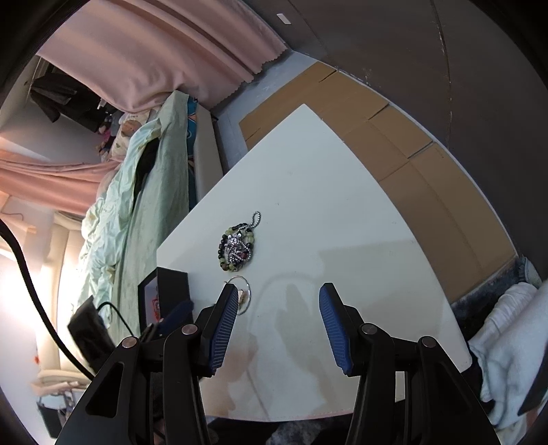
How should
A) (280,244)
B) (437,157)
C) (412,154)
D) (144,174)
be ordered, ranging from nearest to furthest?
(280,244) < (437,157) < (412,154) < (144,174)

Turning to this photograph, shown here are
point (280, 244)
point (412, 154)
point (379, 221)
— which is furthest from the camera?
point (412, 154)

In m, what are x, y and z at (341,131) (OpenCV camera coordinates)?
(0.257, -0.417, 0.744)

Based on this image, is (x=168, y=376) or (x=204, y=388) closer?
(x=168, y=376)

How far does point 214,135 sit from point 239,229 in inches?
45.15

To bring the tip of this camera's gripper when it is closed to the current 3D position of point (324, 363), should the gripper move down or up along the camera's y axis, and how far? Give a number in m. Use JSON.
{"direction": "down", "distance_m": 0.081}

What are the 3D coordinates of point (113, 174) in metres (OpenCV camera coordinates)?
(-1.356, -0.514, 1.310)

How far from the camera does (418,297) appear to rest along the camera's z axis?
132mm

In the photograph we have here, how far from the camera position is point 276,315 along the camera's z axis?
21.2 cm

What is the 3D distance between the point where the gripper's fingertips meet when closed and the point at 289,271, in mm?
88

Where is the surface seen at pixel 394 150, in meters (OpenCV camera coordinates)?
(0.399, -0.290, 0.594)

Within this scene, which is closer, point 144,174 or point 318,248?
point 318,248

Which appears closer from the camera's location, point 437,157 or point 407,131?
point 437,157

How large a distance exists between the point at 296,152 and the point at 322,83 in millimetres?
961

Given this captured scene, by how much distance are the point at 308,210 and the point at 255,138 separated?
1003mm

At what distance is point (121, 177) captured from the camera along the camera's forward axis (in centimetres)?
100.7

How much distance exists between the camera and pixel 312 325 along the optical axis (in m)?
0.184

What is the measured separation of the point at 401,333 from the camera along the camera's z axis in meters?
0.132

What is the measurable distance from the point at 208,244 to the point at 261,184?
0.127 metres

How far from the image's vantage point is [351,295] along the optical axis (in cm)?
16.9

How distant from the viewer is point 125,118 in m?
1.235

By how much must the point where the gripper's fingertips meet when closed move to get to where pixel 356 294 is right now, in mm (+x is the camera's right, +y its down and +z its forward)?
(66, 14, 38)

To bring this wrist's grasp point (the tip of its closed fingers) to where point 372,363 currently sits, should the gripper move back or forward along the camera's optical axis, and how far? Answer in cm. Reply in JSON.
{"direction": "back", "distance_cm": 7.2}

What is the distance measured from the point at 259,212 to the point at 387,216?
15.6 cm

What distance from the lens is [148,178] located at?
27.93 inches

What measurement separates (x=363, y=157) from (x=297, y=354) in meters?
0.682

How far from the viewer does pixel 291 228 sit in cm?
22.8
